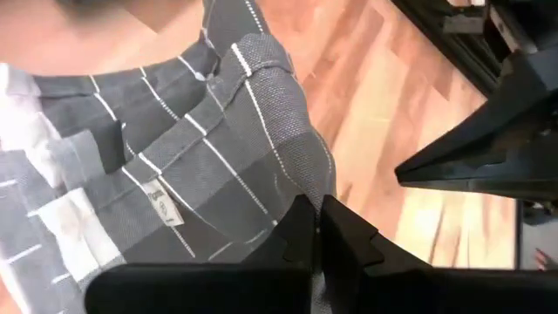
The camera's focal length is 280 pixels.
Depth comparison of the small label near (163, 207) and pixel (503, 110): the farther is the small label near (163, 207).
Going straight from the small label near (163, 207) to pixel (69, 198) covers 2.0 inches.
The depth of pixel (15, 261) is 5.4 inches.
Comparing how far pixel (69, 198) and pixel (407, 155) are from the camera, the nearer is pixel (69, 198).
